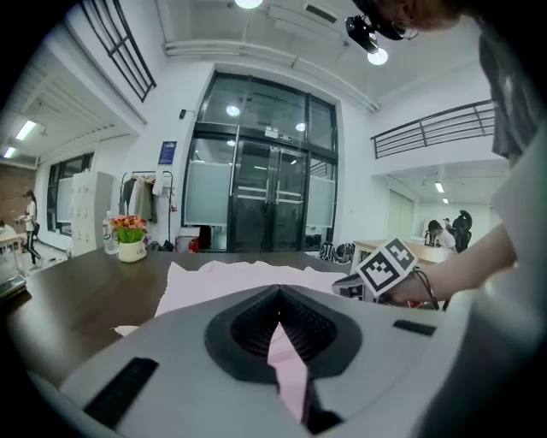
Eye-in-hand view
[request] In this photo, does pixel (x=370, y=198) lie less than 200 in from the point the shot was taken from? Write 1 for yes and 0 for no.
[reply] 1
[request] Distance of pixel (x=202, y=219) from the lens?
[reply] 2349 mm.
